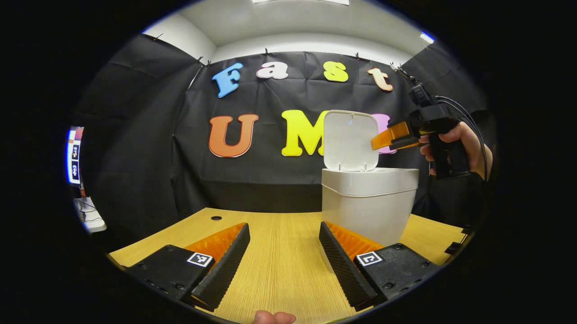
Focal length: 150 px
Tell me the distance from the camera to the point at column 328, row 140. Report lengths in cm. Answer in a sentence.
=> The camera sees the point at column 328, row 140 at a depth of 36.9 cm.
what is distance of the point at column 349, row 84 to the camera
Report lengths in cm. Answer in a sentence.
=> In this image, the depth of the point at column 349, row 84 is roughly 72.6 cm.
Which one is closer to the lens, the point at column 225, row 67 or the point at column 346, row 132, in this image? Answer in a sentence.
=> When the point at column 225, row 67 and the point at column 346, row 132 are compared by distance to the camera, the closer is the point at column 346, row 132.
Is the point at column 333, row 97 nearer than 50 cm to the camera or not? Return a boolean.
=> false
